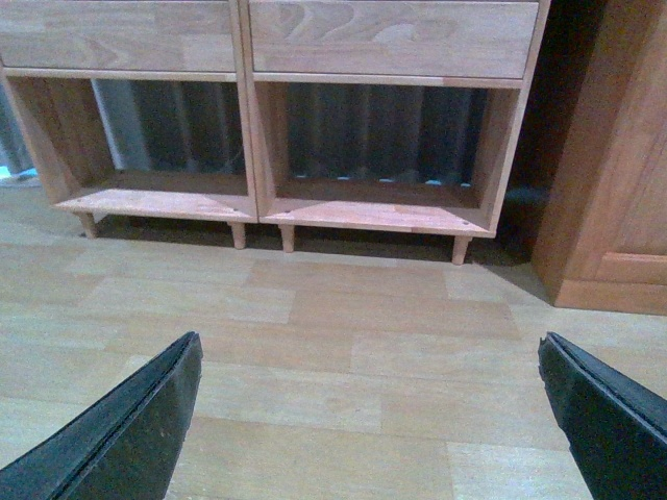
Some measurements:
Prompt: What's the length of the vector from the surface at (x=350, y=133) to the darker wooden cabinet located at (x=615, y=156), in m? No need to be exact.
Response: About 0.72 m.

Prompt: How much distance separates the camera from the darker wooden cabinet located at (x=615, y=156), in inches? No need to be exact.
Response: About 30 in.

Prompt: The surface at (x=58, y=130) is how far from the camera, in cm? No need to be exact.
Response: About 114 cm.

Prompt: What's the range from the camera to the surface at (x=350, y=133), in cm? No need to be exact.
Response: About 128 cm.

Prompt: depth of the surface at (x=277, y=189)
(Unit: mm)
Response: About 1233 mm.

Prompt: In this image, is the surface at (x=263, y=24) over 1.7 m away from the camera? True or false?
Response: False.

